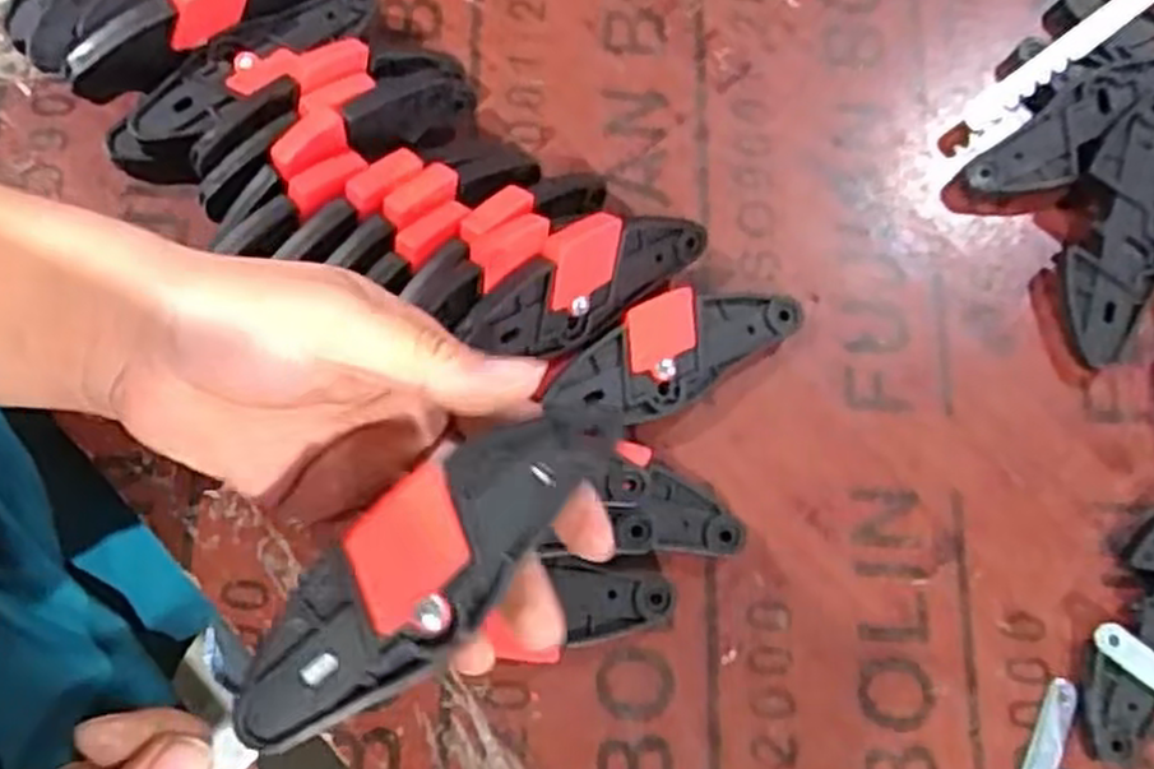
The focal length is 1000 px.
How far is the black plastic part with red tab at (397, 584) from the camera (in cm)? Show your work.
Edge pixels: (246, 747), (574, 421)
Actual size ≈ 12.6 cm
Size in pixels = sqrt((574 - 246)^2 + (747 - 421)^2) = 462 px
Depth = focal length * actual size / size in pixels = 1000 * 12.6 / 462 = 27.3 cm
